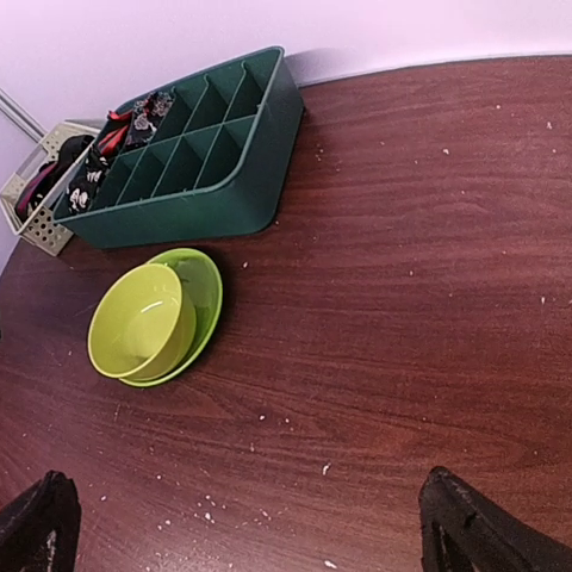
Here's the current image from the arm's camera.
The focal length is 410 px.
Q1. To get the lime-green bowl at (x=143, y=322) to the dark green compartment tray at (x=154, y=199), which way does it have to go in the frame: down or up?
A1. Up.

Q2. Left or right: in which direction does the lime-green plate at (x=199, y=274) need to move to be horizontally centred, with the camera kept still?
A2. Right.

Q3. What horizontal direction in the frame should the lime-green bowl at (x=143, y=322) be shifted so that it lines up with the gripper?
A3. Right.

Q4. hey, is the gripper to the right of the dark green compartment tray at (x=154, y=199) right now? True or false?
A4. True.

